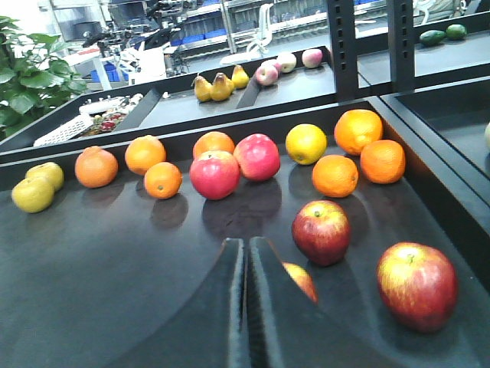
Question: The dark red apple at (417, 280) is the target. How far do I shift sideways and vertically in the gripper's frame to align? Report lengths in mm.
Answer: Right: 164 mm and down: 150 mm.

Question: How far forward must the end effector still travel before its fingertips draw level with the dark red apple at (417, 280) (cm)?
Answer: 19.2 cm.

